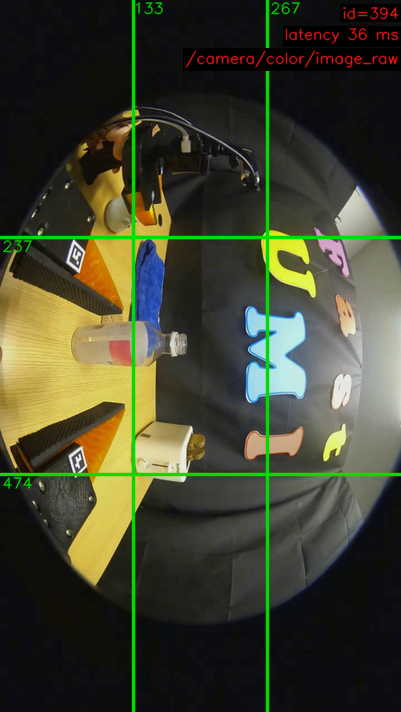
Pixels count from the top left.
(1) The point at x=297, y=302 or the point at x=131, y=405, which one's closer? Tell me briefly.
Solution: The point at x=131, y=405, by the look of it.
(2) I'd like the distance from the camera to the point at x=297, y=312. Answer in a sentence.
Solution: The camera is 0.576 metres from the point at x=297, y=312.
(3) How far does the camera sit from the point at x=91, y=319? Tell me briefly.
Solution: Roughly 0.235 metres.
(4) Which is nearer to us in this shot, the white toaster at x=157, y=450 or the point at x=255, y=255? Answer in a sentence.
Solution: I'd say the white toaster at x=157, y=450.
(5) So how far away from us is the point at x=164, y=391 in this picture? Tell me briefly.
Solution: Roughly 0.608 metres.
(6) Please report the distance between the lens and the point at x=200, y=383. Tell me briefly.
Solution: 0.598 metres from the camera.
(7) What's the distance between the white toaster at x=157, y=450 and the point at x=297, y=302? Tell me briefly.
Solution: Best guess: 0.747 metres.
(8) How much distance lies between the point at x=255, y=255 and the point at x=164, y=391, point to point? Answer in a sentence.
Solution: I get 0.662 metres.
